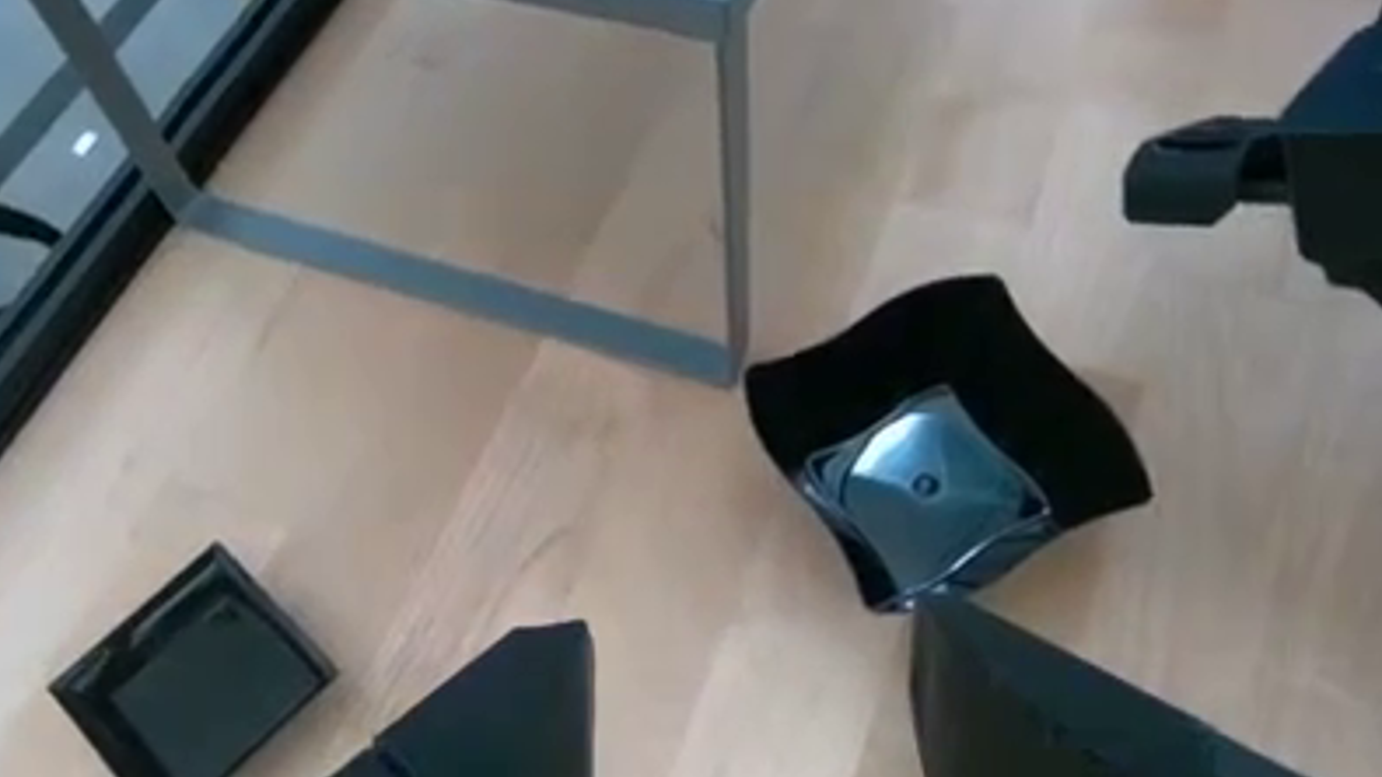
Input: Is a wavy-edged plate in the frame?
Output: yes
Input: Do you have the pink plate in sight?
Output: no
